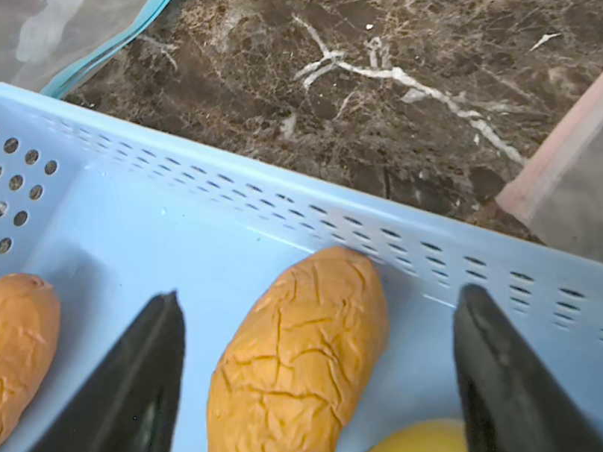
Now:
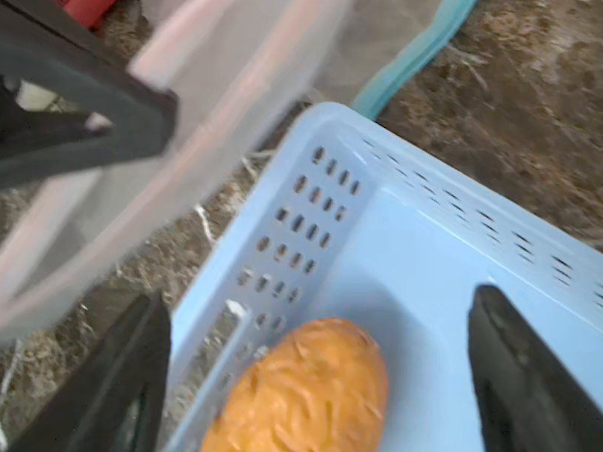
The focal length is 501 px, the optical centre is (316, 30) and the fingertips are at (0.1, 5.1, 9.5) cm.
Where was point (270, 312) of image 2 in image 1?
out of view
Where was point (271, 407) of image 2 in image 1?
out of view
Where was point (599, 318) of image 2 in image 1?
[231, 211]
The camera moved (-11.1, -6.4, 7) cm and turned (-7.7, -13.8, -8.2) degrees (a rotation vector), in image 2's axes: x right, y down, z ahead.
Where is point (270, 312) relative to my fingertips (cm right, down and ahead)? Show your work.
In image 1: out of view, so can't triangulate
Depth by eye ≈ 24.6 cm
Right of the camera ≈ -2.3 cm
Down from the camera ≈ 12.9 cm
From the fingertips = (right, down, depth) - fingertips = (-2.3, 12.9, 24.6) - (0.1, 5.1, 9.5) = (-2.4, 7.8, 15.1) cm
Between the fingers? no
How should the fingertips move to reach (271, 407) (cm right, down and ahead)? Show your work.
In image 1: out of view, so can't triangulate
Depth by eye ≈ 20.6 cm
Right of the camera ≈ -1.8 cm
Down from the camera ≈ 14.5 cm
From the fingertips = (right, down, depth) - fingertips = (-1.8, 14.5, 20.6) - (0.1, 5.1, 9.5) = (-1.9, 9.4, 11.1) cm
Between the fingers? no
